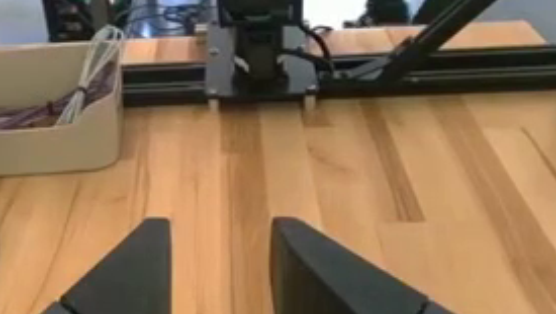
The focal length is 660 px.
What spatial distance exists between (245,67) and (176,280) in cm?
29.7

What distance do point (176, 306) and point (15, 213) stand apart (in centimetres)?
19.5

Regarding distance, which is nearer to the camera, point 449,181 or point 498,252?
point 498,252

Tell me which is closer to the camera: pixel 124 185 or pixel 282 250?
pixel 282 250

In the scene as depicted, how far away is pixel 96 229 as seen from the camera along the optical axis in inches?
22.40

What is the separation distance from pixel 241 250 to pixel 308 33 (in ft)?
1.026

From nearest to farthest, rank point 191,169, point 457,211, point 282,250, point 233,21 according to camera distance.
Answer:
point 282,250, point 457,211, point 191,169, point 233,21

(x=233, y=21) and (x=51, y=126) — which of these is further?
(x=233, y=21)

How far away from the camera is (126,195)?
0.609 m

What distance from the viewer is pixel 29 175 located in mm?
629

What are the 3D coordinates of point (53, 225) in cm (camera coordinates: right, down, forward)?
(-20.2, 6.3, 57.0)

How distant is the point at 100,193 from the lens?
61.1cm

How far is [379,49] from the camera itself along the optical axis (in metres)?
0.844

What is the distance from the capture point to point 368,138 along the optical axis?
2.269 ft

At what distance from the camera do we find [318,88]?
736mm

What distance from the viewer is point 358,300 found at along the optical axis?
0.254 ft

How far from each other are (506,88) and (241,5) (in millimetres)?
310

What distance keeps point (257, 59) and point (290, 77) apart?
4.2 cm

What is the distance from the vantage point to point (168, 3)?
2.631m

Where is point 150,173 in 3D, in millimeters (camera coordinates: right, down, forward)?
(-127, 16, 640)

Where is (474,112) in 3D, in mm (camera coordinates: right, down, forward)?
(202, -47, 733)

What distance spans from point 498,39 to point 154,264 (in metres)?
0.844

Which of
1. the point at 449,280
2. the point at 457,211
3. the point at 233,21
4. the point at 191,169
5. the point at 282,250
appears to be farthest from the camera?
the point at 233,21
